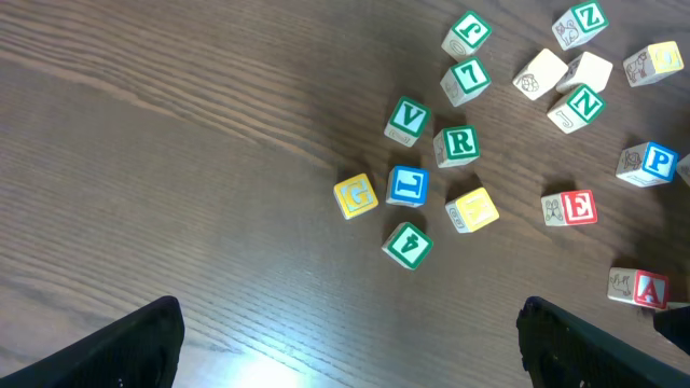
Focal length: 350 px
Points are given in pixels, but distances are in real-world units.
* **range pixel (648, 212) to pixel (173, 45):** 19.5 inches.
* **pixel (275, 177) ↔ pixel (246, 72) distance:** 4.3 inches.
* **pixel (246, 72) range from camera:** 13.5 inches.
